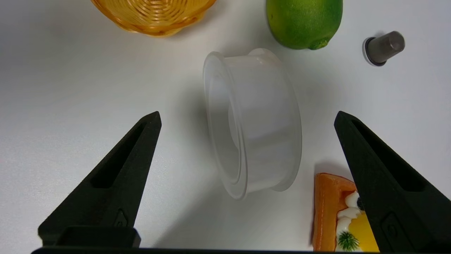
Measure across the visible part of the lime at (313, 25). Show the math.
Real size ≈ 6.2 cm
Edges: (268, 25), (339, 25)
Apparent size = 339 - 268 = 71 px
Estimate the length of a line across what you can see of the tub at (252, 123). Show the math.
Real size ≈ 8.7 cm
Edges: (245, 55), (262, 189)
Apparent size = √((262 - 245)² + (189 - 55)²) = 135 px
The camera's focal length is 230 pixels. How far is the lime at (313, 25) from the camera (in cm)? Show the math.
Depth = focal length · real size / apparent size = 230 · 6.2 / 71 = 20.1 cm
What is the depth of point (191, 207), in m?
0.214
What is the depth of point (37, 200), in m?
0.183
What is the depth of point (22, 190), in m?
0.181
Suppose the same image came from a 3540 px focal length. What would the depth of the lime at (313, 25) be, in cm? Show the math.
Depth = focal length · real size / apparent size = 3540 · 6.2 / 71 = 309.1 cm
